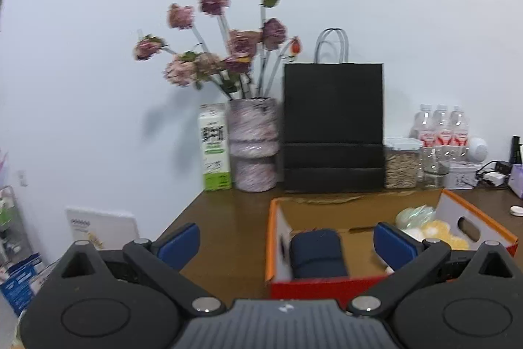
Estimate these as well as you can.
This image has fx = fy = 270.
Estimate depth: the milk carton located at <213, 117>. 27.6 in.
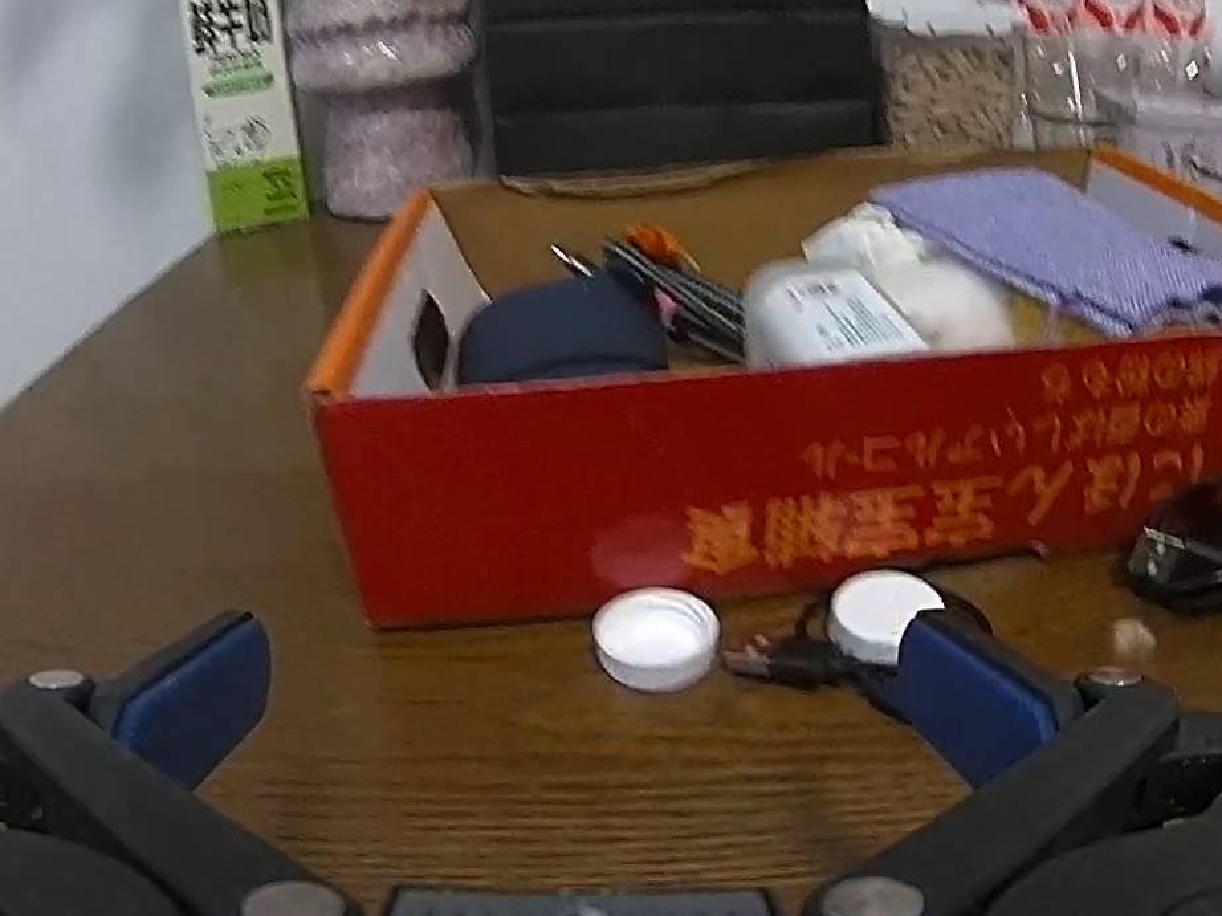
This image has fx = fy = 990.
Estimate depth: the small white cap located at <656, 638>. 9.5 in.
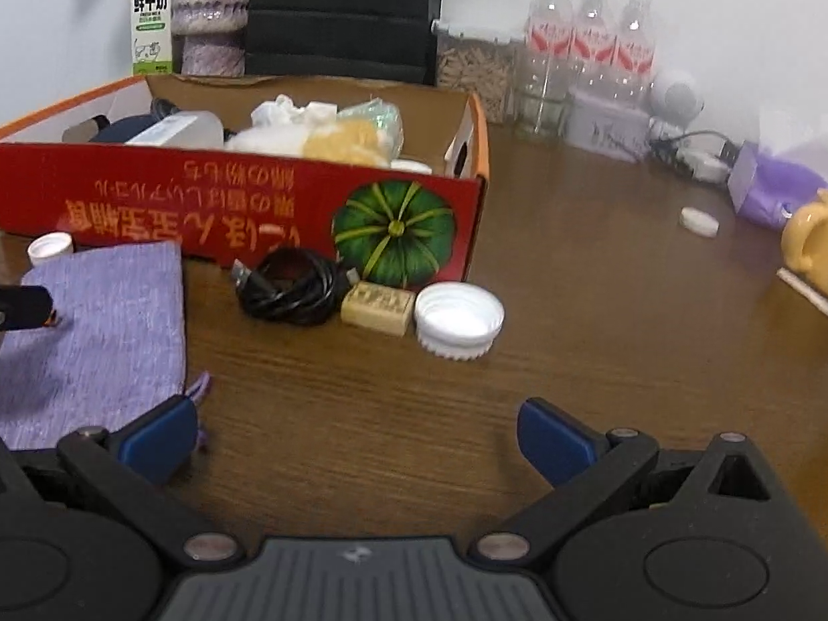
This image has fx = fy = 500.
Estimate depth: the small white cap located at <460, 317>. 8.8 in.
